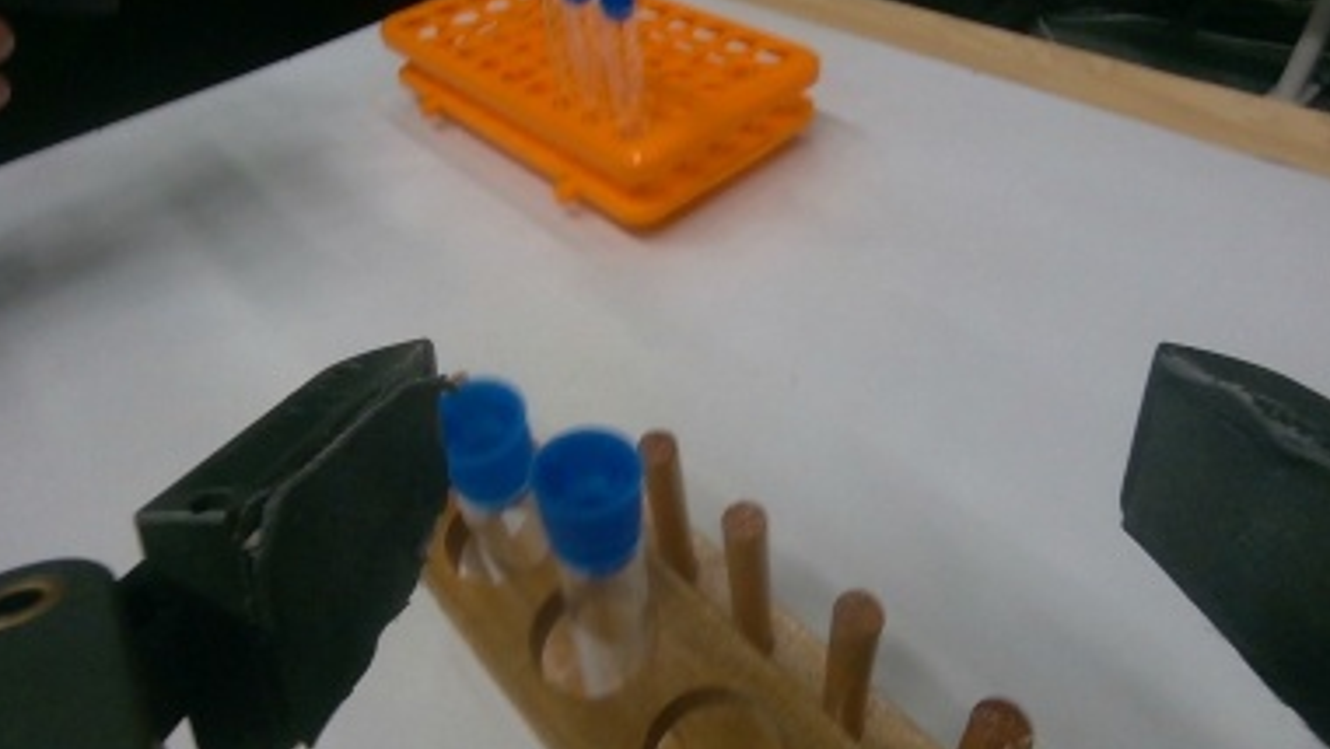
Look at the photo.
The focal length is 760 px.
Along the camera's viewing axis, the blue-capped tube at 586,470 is 109 mm out.
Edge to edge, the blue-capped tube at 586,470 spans 13 mm.
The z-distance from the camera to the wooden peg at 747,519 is 160 mm.
